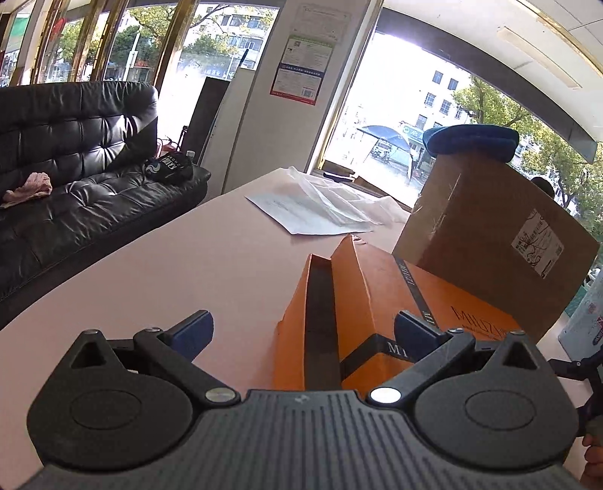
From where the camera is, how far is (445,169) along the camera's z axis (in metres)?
0.414

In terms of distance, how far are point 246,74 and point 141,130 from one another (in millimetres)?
851

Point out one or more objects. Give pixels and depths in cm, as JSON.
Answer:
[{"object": "pink table", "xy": [211, 264], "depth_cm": 41.2}]

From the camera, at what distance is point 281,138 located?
1633 millimetres

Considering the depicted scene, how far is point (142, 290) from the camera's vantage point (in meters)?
0.311

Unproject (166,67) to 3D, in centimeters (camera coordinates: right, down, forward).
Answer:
(-120.2, -157.7, 192.4)

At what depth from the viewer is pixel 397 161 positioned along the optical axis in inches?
135.01

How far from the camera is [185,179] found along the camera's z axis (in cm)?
150.2

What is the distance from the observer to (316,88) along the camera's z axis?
1464 millimetres

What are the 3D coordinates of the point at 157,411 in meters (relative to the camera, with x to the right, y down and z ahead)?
(-0.032, 0.037, 0.049)

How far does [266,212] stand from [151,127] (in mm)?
1516

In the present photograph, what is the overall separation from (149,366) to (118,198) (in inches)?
53.15

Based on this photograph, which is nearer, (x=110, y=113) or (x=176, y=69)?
(x=110, y=113)

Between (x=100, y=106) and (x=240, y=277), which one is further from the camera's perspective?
(x=100, y=106)

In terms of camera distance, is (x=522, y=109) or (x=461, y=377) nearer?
(x=461, y=377)

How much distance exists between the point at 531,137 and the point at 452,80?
56.02 inches

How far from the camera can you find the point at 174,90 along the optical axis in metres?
2.082

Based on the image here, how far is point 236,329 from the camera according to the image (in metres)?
0.318
